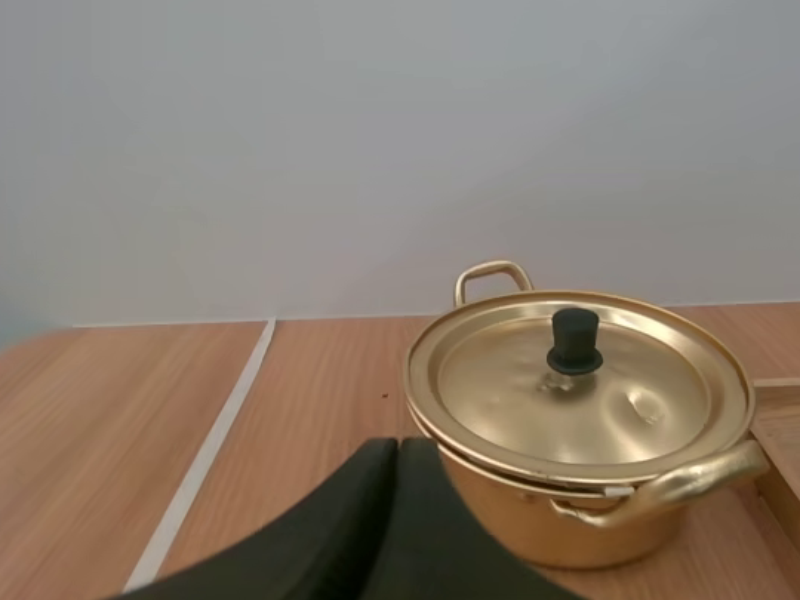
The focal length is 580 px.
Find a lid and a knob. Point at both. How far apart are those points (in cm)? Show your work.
Lid: at (568, 388), depth ≈ 27.0 cm
Knob: at (575, 357), depth ≈ 27.9 cm
Gap across the image ≈ 1.5 cm
Depth gap = 27.9 − 27.0 = 0.9 cm
Total distance = √(gap across the image² + depth gap²) = √(1.5² + 0.9²) = 1.7 cm
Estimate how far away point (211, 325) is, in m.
0.496
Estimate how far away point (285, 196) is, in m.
0.450
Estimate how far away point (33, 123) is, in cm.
41.9
